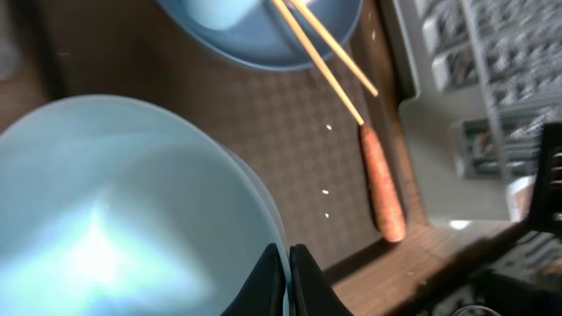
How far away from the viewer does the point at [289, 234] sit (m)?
Around 0.281 metres
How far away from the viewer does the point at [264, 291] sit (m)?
Around 0.063 metres
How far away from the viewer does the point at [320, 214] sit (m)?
Around 0.297 metres
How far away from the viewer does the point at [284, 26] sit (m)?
Around 0.282 metres
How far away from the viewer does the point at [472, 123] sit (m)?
Around 0.281 metres
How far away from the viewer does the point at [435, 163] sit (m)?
Around 0.328 metres
